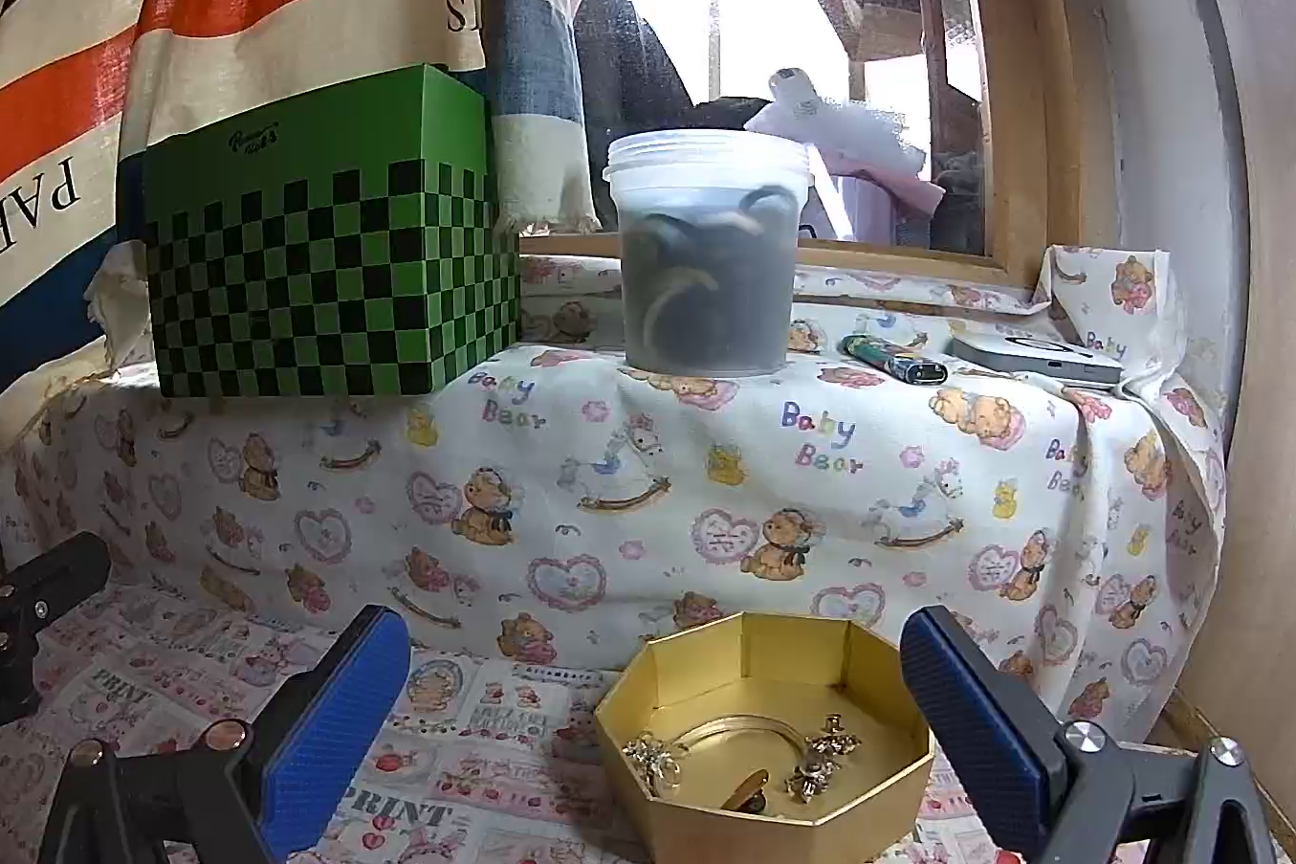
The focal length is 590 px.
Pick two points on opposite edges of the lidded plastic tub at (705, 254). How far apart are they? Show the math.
Real size ≈ 7.6 cm
Opposite edges: (621, 253), (795, 253)
Size in the image = 795 − 621 = 174 px
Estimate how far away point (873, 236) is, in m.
0.411
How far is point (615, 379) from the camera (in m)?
0.239
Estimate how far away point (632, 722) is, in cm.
22.2
